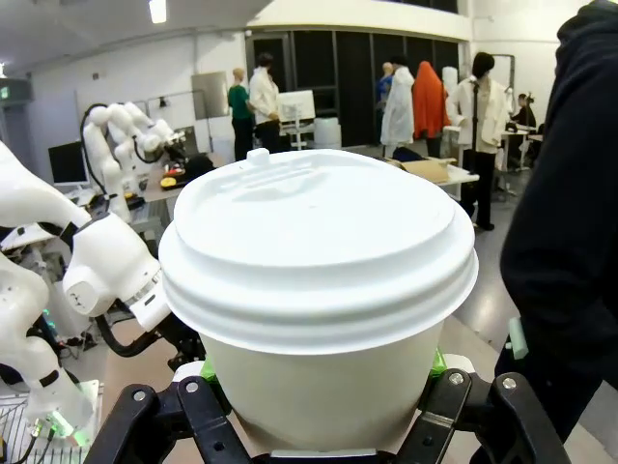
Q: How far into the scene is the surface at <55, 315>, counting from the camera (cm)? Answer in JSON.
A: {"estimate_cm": 185.4}
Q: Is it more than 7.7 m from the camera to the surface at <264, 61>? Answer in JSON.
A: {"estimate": false}
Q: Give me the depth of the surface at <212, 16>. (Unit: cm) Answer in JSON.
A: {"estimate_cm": 450.1}
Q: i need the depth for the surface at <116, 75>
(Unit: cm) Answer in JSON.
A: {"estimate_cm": 497.2}
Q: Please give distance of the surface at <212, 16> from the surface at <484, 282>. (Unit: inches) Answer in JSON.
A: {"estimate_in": 201.3}
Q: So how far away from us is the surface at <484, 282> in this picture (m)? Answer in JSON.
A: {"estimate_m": 2.500}
